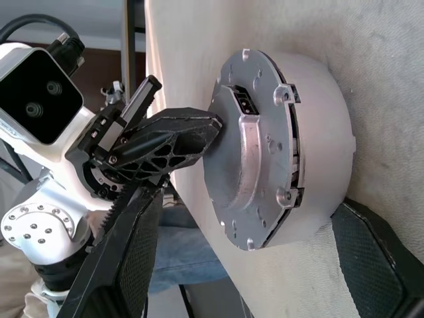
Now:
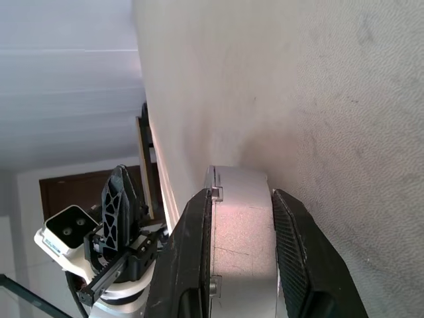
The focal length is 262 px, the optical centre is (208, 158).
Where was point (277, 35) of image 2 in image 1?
out of view
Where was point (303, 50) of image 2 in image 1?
out of view
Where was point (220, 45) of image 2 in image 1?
out of view
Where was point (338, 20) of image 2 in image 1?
out of view
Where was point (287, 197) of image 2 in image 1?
on the gripper
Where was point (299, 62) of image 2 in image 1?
out of view
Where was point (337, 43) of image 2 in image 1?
out of view
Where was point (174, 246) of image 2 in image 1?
on the gripper
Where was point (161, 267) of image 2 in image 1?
on the gripper
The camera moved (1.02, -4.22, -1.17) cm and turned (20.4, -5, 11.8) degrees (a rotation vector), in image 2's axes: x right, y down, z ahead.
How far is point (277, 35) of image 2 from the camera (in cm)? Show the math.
Match in image 1: out of view, so can't triangulate
Depth by eye ≈ 12.6 cm
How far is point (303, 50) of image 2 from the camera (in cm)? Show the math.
Match in image 1: out of view, so can't triangulate
Depth by eye ≈ 10.9 cm
